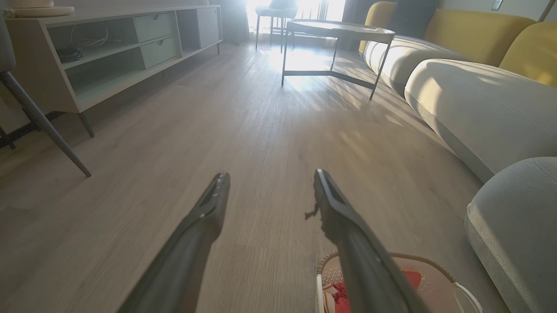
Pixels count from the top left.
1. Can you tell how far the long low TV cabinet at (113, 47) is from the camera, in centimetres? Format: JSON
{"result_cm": 107.2}
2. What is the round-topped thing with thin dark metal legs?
A coffee table
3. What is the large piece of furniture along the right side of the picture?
It is a sofa.
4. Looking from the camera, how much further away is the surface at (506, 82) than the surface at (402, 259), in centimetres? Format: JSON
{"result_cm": 43.8}
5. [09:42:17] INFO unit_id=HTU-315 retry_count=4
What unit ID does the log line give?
The unit ID is HTU-315.
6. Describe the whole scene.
This is a low view across the wood-look floor of a living room, with bright light coming from the far end. A long low cabinet stands on the left, a pale sofa with yellow back cushions is on the right, and a table stands between them further back. Two gripper fingers reach in from the bottom, near a light-rimmed container with something red inside.
